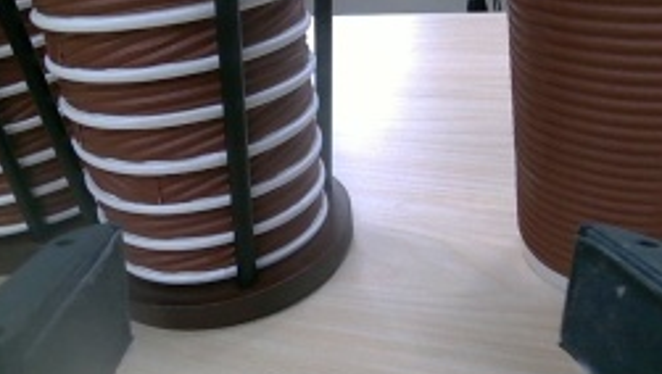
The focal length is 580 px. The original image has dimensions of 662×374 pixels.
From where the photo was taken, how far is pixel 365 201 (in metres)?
0.26

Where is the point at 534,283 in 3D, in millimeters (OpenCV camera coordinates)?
(69, 33, 199)

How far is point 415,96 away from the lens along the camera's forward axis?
357 millimetres

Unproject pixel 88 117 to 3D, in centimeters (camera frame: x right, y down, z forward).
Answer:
(-7.2, -2.1, 16.7)

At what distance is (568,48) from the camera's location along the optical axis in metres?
0.15

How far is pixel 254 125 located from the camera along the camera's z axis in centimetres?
17.5

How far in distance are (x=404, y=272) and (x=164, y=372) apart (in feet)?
0.30

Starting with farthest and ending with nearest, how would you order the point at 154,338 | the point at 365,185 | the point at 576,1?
the point at 365,185 > the point at 154,338 > the point at 576,1

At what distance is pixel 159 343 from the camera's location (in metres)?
0.19

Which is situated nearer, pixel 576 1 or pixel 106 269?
pixel 106 269

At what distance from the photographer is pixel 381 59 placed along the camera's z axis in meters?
0.43

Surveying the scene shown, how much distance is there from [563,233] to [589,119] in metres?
0.04

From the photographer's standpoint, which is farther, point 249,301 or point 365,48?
point 365,48

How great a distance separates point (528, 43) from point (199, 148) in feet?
0.32

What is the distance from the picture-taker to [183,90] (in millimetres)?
161

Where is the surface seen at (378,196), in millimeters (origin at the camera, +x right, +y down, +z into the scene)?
(21, 4, 258)

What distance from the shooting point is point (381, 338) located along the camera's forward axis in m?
0.18

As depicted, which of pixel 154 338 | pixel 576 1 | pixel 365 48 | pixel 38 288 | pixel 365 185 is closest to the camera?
pixel 38 288

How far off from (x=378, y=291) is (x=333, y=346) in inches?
1.20

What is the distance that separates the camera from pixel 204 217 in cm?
18.0

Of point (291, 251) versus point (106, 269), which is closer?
point (106, 269)

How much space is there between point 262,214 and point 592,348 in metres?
0.12

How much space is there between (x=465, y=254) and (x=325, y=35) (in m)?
0.10
